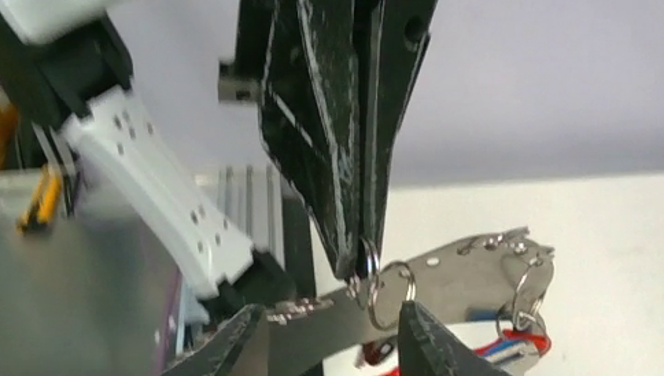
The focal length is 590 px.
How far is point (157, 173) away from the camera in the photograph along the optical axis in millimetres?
543

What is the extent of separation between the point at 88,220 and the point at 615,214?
28.76 inches

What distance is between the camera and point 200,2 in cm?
73.7

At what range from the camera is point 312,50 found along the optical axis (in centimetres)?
19.1

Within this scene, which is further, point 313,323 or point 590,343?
point 590,343

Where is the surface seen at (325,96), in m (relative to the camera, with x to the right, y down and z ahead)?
(-0.002, -0.029, 0.192)

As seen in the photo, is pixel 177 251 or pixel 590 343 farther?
pixel 590 343

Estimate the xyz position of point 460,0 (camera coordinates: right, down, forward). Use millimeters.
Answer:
(156, -226, 740)

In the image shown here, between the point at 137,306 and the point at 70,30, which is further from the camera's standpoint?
the point at 137,306

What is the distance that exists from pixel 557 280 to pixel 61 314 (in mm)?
611

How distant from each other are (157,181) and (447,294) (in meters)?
0.401

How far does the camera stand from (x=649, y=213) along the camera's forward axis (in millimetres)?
819

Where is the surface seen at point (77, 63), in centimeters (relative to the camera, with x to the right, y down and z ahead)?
(-19.9, -9.6, 47.3)

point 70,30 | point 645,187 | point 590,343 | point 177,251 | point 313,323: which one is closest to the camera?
point 313,323

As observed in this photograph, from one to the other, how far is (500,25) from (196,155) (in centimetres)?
45.9

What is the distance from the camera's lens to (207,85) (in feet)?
2.674

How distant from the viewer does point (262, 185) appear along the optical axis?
86.4 cm

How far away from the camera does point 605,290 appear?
722mm

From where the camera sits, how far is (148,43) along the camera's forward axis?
768 mm

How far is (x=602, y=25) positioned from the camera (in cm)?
77.2

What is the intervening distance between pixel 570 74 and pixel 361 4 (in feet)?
2.305

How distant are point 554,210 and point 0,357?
2.387 feet

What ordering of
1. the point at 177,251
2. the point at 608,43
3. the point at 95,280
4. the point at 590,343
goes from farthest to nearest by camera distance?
1. the point at 608,43
2. the point at 95,280
3. the point at 590,343
4. the point at 177,251
